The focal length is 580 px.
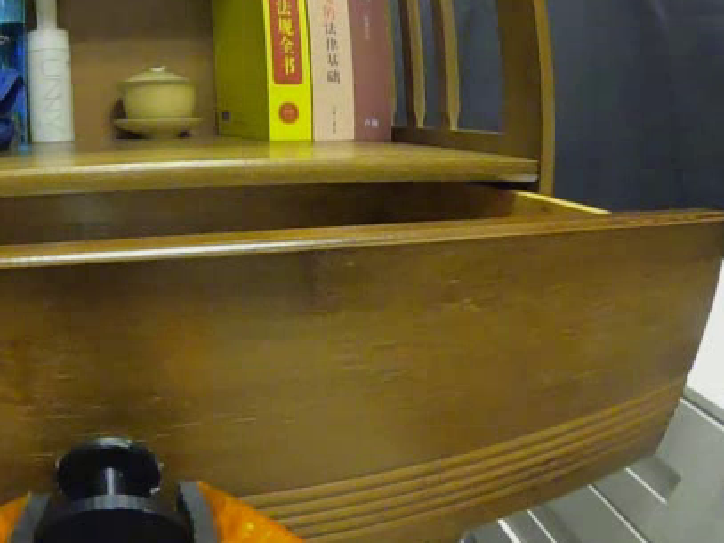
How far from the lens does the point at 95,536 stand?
0.11 m

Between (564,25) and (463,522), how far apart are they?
1.27 metres

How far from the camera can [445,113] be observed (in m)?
0.45

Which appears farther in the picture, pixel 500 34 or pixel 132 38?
pixel 132 38

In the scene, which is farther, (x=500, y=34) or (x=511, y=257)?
(x=500, y=34)

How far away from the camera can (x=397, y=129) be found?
1.691ft

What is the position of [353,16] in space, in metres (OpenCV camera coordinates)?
(0.011, -0.253, 0.477)

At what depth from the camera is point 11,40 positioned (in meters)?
0.43

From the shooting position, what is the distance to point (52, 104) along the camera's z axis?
48.4cm

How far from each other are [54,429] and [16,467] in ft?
0.06

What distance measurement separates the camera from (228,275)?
0.526ft

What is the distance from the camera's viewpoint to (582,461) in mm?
245

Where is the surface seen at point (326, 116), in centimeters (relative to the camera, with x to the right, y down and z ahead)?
(-2.4, -15.1, 49.1)

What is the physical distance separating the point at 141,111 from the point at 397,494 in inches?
17.99

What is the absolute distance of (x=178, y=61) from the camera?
570 millimetres

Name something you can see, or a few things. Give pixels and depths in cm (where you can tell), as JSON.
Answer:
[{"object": "drawer knob", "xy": [111, 522]}, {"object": "countertop", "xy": [100, 173], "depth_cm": 25.1}]

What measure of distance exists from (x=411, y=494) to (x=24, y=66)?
1.745ft

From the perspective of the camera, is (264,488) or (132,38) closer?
(264,488)
